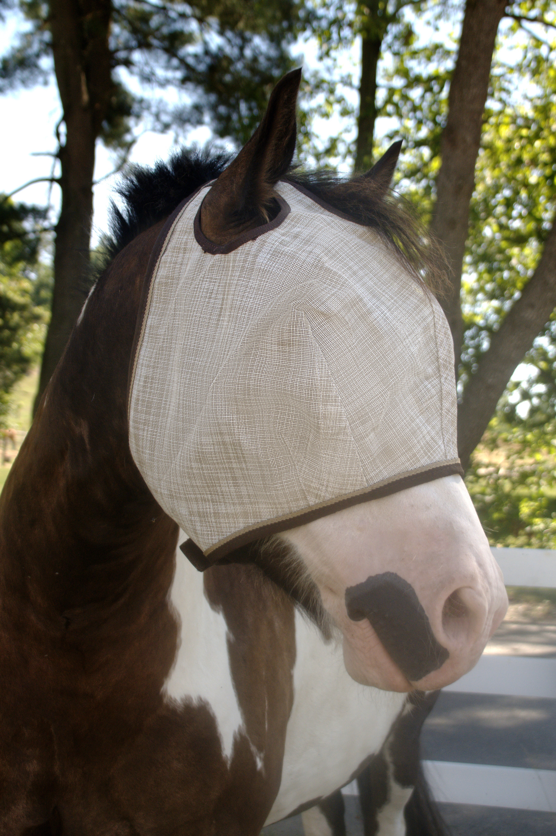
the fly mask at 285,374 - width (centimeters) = 35.3
